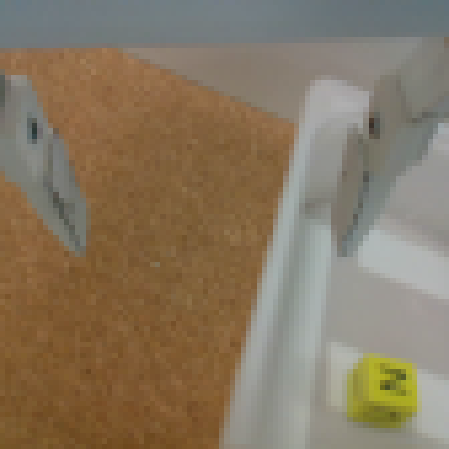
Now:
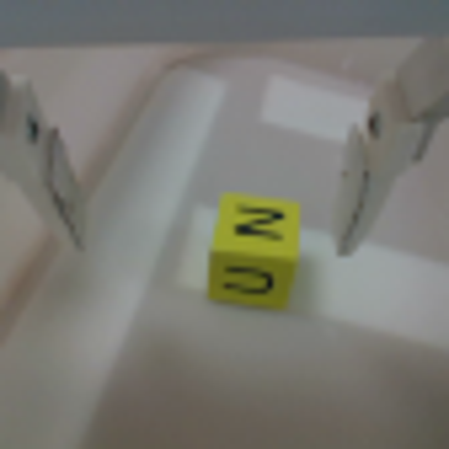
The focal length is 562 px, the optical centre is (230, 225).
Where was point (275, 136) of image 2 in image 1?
[371, 281]
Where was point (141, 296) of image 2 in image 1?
[309, 415]
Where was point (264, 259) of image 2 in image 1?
[398, 408]
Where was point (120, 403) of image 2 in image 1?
out of view
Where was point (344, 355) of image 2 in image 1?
out of view
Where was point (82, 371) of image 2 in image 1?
out of view
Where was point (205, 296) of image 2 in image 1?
[346, 416]
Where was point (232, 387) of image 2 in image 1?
out of view
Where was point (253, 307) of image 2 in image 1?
[375, 425]
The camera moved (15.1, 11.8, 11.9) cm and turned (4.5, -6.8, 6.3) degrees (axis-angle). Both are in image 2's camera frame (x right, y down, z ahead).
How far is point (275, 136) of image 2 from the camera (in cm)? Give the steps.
Same point in image 1: (371, 281)
Lens distortion: small
Without the rotation = (371, 281) rotated by (-4.5, 6.8, -6.3) degrees = (454, 309)
Disparity in x = 454 - 275 = 179 px
Pixels from centre = 454 - 230 = 224 px
Depth = (focal length · move right - pixels from centre · move ahead) / disparity = (562 · 15.1 - 224 · 11.9) / 179 = (8486.2 - 2665.6) / 179 = 5820.6 / 179 = 32.5 cm
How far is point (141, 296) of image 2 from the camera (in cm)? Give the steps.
Same point in image 1: (309, 415)
Lens distortion: small
Without the rotation = (309, 415) rotated by (-4.5, 6.8, -6.3) degrees = (406, 457)
Disparity in x = 406 - 141 = 265 px
Pixels from centre = 406 - 230 = 176 px
Depth = (focal length · move right - pixels from centre · move ahead) / disparity = (562 · 15.1 - 176 · 11.9) / 265 = (8486.2 - 2094.4) / 265 = 6391.8 / 265 = 24.1 cm
